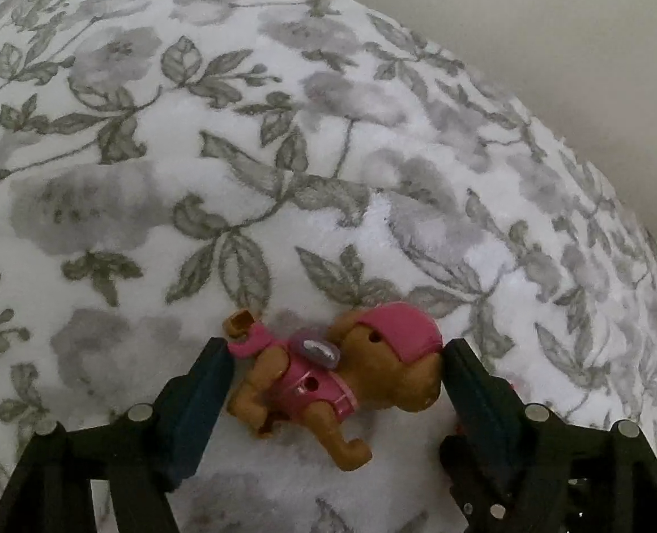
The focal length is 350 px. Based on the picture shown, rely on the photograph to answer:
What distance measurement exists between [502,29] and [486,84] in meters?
0.07

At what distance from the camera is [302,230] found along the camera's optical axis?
151 mm

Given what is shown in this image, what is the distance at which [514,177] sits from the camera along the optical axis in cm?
21.7

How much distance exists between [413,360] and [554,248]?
16.7cm

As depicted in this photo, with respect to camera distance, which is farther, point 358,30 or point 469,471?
point 358,30

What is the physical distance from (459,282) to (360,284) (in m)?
0.05

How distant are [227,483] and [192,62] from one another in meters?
0.22

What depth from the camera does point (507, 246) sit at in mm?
173

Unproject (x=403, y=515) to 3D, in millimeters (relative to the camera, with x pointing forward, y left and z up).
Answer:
(120, -31, -108)

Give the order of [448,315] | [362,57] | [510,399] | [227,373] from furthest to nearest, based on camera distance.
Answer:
[362,57] → [448,315] → [227,373] → [510,399]

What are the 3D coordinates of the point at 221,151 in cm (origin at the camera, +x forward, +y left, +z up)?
(15.4, 5.1, 5.4)

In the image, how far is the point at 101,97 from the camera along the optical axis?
0.14 metres

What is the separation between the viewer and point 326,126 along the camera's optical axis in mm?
178

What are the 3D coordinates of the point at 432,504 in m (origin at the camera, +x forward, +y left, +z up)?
(0.125, -0.046, -0.108)

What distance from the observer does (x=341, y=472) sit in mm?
120

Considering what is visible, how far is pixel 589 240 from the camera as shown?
22.7cm

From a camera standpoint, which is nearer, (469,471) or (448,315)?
(469,471)

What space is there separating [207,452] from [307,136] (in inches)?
6.04

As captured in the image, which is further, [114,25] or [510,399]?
[114,25]

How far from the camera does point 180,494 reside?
0.10 m

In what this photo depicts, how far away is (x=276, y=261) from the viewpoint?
0.14m

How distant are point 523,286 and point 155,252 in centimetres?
18.9

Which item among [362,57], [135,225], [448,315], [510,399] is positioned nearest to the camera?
[510,399]
